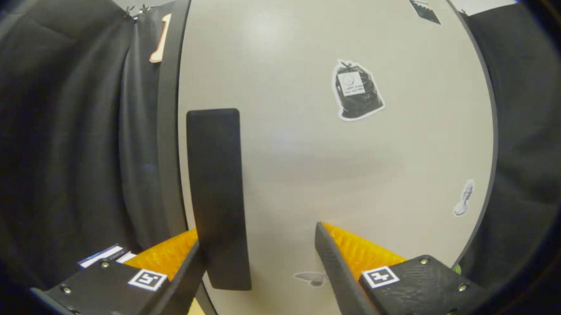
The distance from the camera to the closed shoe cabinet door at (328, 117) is 169 mm.
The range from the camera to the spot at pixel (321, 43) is 168 mm.
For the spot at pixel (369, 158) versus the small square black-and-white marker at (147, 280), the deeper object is the spot at pixel (369, 158).
